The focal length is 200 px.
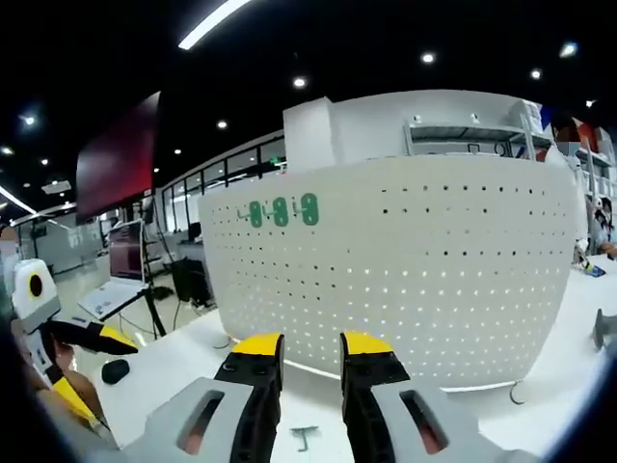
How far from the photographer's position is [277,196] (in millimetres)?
306

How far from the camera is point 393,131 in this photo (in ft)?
7.367

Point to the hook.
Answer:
[303,434]

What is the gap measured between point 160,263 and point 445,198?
5049 mm

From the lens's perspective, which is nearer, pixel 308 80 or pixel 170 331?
pixel 170 331

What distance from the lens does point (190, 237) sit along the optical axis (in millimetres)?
2549

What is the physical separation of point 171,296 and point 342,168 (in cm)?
322.1

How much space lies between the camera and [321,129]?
241.6 cm

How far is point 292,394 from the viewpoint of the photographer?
291mm

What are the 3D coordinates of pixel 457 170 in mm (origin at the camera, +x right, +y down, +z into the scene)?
(169, -79, 183)

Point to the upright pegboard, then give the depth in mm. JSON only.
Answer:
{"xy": [404, 260], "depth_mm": 236}

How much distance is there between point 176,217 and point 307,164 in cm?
474.1

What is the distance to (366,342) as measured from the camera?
0.294 ft

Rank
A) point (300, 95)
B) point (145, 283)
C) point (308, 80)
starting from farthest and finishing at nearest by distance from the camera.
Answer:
point (300, 95) > point (308, 80) > point (145, 283)

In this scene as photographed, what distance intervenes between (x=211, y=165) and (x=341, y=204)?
528.1 centimetres

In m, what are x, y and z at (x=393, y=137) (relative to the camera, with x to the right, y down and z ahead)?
(1.063, -1.315, 2.264)

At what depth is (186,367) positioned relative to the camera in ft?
1.110

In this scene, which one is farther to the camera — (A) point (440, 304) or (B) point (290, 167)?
(B) point (290, 167)

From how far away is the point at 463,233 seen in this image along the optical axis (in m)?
0.194
